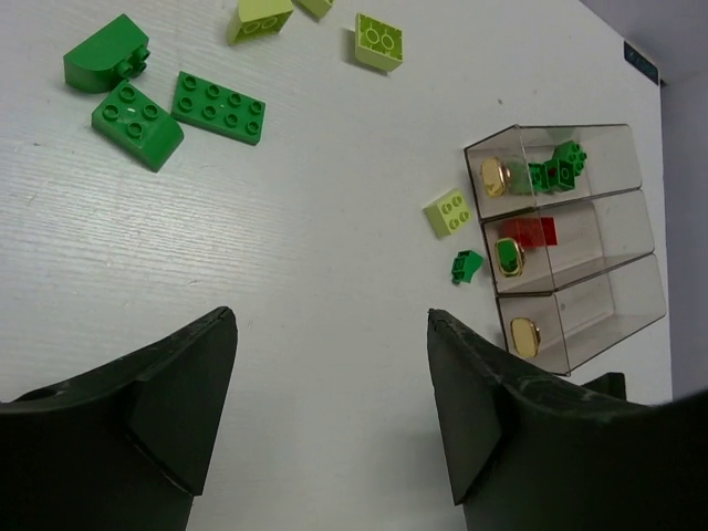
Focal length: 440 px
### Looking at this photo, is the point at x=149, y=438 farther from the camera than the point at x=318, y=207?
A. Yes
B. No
B

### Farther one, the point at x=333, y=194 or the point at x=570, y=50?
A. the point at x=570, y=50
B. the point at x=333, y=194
A

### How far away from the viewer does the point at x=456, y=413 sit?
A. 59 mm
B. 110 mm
B

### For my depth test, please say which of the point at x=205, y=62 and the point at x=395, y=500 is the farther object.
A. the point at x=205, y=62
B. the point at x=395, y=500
B

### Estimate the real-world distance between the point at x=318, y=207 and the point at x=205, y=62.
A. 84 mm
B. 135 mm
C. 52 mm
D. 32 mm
B

